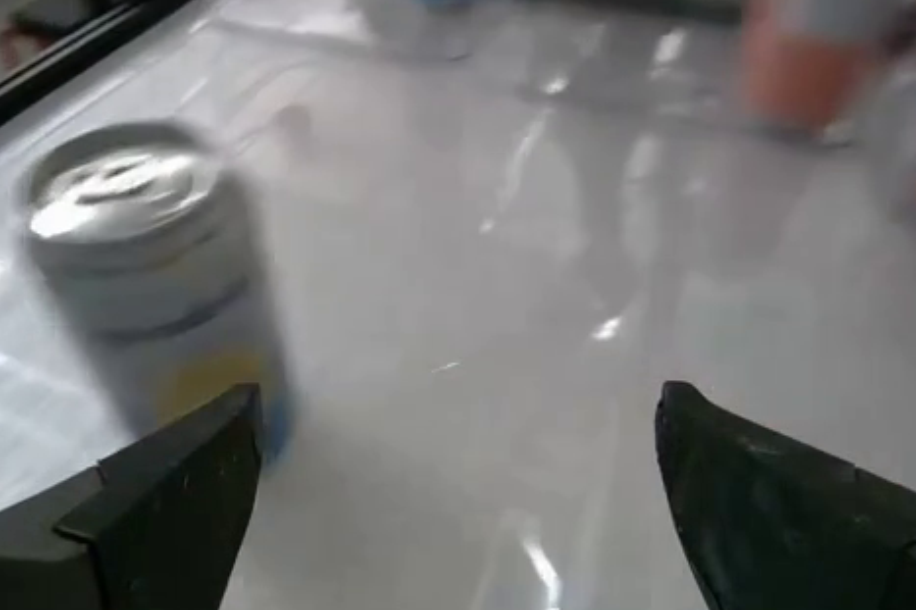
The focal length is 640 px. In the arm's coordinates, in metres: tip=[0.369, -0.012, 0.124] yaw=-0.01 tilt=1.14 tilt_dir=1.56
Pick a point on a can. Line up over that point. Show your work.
Can: pixel (136, 212)
Spot straight below the gripper: below the picture
Error right in the picture ≈ -0.081 m
Error up in the picture ≈ 0.070 m
Picture right, in the arm's axes = (cos(yaw), sin(yaw)) = (cos(-0.01), sin(-0.01)) = (1.000, -0.010)
Picture up, in the arm's axes = (-sin(yaw), cos(yaw)) = (0.010, 1.000)
Move = error right × picture right + error up × picture up = -0.081 × (1.000, -0.010) + 0.070 × (0.010, 1.000) = (-0.080, 0.071) m
New position = tip + move = (0.369, -0.012) + (-0.080, 0.071) = (0.289, 0.059) m
Distance to move = √((-0.080)² + 0.071²) = 0.107 m
Lined up before the move (within 0.02 m)? 0.107 ≥ 0.02, so no
